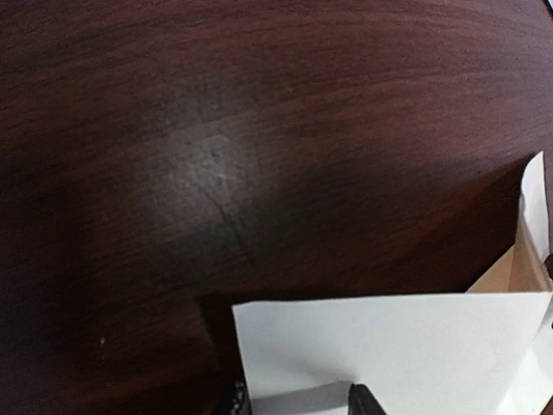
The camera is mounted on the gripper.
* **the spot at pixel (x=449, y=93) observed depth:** 15 cm.
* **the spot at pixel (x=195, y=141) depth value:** 10 cm.
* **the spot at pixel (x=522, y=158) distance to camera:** 18 cm.
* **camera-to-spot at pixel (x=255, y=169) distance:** 10 cm.
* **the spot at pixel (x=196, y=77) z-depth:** 10 cm.
